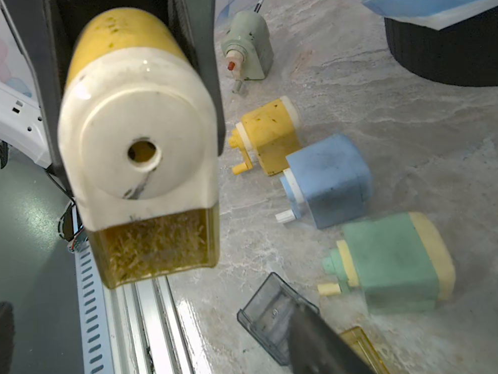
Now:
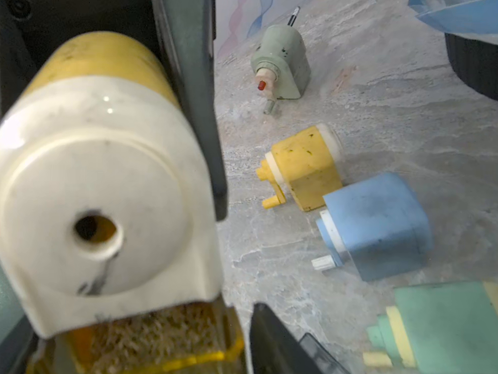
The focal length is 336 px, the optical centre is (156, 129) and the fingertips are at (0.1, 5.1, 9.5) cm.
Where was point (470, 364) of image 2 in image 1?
[399, 274]
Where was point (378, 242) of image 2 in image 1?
[330, 190]
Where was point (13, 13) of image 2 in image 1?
out of view
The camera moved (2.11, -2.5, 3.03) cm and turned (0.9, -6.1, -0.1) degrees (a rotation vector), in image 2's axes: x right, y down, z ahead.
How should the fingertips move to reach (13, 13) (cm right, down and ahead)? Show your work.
Match in image 1: out of view, so can't triangulate
Estimated depth ≈ 11.6 cm
Right of the camera ≈ -4.9 cm
Down from the camera ≈ -3.7 cm
Offset = (right, down, depth) − fingertips = (-4.9, -3.7, 11.6) − (0.1, 5.1, 9.5) = (-5.0, -8.8, 2.1) cm
Between the fingers? no
